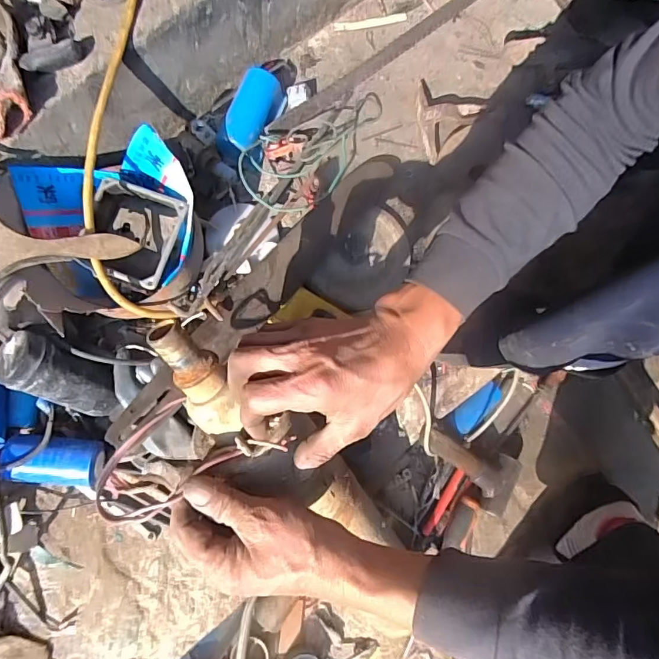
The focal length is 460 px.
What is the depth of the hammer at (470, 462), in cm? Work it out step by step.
Opposite edges: (427, 443), (517, 481)
True size across the line of sight ≈ 13.8 cm
Size in the image = √((517 − 427)² + (481 − 443)²) = 98 px
Depth = focal length × true size / size in the image = 460 × 13.8 / 98 = 64.8 cm
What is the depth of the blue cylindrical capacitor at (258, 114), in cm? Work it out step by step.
Opposite edges: (274, 73), (233, 148)
True size across the line of sight ≈ 11.3 cm
Size in the image = √((274 − 233)² + (148 − 73)²) = 85 px
Depth = focal length × true size / size in the image = 460 × 11.3 / 85 = 61.2 cm
